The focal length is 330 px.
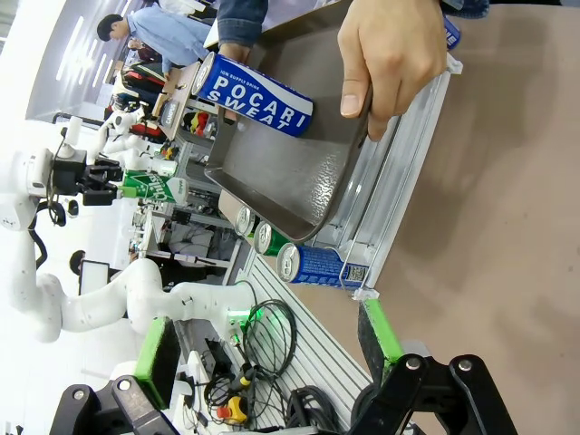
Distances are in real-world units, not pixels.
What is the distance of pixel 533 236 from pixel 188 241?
3500 millimetres

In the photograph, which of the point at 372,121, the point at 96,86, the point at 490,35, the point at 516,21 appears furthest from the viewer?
the point at 96,86

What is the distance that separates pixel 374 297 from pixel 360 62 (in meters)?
0.328

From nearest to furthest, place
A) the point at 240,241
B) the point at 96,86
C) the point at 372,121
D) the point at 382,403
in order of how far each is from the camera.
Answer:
the point at 382,403 < the point at 372,121 < the point at 240,241 < the point at 96,86

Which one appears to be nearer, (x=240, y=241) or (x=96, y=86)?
(x=240, y=241)

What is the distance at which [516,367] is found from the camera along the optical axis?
10.89 inches

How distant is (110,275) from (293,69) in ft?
3.803

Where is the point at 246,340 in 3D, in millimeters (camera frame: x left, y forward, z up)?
(142, 993, -364)

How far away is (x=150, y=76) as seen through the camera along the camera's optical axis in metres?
3.429

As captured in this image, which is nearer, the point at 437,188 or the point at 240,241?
the point at 437,188

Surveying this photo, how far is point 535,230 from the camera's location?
29.3 cm

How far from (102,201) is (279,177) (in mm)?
350

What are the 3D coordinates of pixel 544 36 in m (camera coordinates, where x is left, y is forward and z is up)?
(-0.334, 0.285, 0.249)

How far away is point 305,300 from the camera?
0.607 m

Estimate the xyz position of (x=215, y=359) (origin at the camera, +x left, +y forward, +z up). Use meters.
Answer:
(0.274, 1.104, -0.486)

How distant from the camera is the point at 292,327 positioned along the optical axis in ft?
2.799

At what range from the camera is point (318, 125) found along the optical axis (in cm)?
36.9

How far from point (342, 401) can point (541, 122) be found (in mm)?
656

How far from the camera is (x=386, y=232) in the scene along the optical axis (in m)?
0.467

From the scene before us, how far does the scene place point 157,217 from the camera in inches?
111.55

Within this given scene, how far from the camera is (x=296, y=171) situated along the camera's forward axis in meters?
0.391

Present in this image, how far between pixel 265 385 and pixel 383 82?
0.892 m
